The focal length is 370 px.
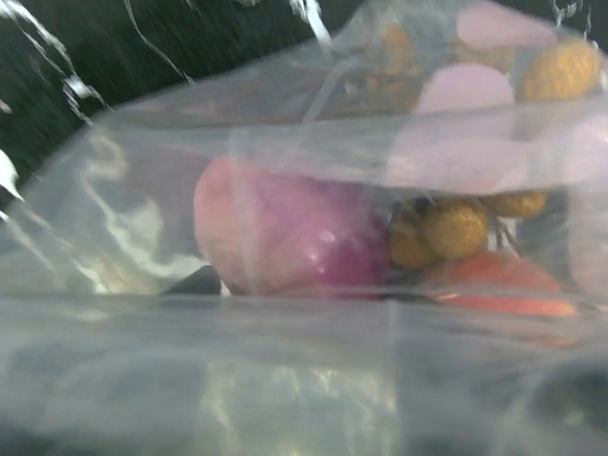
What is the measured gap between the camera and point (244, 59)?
0.160m

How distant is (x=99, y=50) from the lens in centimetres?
14.6

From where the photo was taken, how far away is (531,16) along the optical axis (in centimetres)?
18.6

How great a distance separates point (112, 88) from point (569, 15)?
0.227 m

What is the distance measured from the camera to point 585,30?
0.641 ft

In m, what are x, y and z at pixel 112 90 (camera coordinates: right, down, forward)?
(-0.079, -0.058, 0.150)

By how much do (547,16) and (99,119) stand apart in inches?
8.75

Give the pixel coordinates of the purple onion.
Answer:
(285, 233)

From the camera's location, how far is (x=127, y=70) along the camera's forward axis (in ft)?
0.492

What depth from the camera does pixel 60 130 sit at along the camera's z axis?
0.149m

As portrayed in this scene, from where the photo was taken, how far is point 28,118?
14.5cm

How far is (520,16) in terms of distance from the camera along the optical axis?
0.181 metres

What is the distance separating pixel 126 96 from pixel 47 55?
31 mm

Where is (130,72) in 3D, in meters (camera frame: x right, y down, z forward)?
(-0.072, -0.065, 0.150)

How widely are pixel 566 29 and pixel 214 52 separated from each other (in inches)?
7.17
